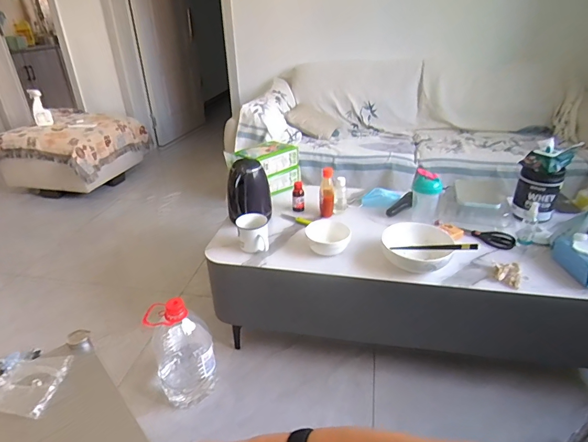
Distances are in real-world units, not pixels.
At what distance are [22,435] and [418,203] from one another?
1215mm

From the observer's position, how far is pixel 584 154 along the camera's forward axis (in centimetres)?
178.3

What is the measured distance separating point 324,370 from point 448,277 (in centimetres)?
51.4

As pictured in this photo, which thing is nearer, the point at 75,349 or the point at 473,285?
the point at 75,349

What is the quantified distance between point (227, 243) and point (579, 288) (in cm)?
95.9

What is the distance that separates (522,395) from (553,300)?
33.0 centimetres

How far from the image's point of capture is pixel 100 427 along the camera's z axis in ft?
1.663

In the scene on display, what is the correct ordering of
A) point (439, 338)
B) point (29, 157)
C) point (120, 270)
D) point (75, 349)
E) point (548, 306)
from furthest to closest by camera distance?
point (29, 157), point (120, 270), point (439, 338), point (548, 306), point (75, 349)

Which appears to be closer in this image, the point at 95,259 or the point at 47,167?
the point at 95,259

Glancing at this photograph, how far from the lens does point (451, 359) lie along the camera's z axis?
3.889ft

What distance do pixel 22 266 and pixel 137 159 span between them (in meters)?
1.072

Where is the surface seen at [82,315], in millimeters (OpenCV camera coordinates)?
(-771, 344, 1408)

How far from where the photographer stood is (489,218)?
125.9cm

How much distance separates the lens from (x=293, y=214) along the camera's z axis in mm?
1375

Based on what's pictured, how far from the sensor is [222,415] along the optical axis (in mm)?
1140

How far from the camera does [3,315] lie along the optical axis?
5.279 feet

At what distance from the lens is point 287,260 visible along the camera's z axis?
1185 millimetres

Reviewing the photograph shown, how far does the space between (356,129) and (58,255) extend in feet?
5.869

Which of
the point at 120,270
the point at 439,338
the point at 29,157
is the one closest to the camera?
the point at 439,338

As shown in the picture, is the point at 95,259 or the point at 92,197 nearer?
the point at 95,259

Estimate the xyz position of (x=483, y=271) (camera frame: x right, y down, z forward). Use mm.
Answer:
(531, 140, 1082)

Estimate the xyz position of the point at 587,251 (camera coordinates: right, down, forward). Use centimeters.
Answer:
(76.2, 8.0, 100.6)

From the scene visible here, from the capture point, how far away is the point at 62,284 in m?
1.835
